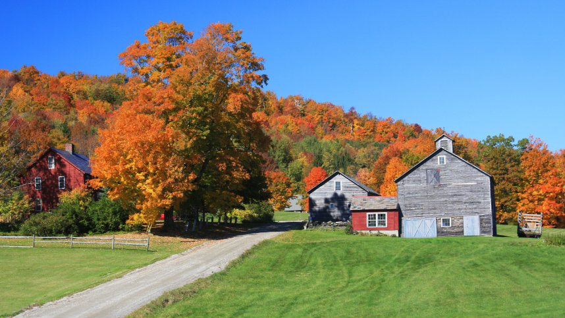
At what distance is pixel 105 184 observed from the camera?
36.6m

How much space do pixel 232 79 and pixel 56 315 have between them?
2927 cm

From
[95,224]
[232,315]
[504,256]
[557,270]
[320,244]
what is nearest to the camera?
[232,315]

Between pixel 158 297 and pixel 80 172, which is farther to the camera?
pixel 80 172

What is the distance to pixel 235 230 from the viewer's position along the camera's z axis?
49.9m

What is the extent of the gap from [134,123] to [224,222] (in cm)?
2512

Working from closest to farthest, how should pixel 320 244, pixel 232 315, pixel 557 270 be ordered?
pixel 232 315 < pixel 557 270 < pixel 320 244

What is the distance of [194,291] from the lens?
2038 centimetres

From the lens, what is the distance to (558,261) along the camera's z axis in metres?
24.8

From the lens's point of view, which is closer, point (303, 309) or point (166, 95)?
point (303, 309)

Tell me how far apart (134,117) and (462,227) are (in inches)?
1254

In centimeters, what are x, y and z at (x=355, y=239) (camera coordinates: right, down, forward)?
(605, 668, 3769)

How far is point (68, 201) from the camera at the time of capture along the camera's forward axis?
146 feet

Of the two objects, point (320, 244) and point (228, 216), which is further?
point (228, 216)

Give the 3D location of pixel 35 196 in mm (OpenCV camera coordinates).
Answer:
(-30540, 4636, 55969)

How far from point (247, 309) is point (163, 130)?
2398cm

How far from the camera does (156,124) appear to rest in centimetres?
3600

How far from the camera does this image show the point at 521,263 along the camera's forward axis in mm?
25203

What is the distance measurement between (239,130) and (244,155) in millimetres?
2973

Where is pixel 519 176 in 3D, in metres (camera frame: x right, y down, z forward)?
(34.12, 2.46, 65.12)

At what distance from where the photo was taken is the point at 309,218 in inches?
2147

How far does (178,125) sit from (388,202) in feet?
70.5

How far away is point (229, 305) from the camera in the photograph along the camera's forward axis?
18156 mm
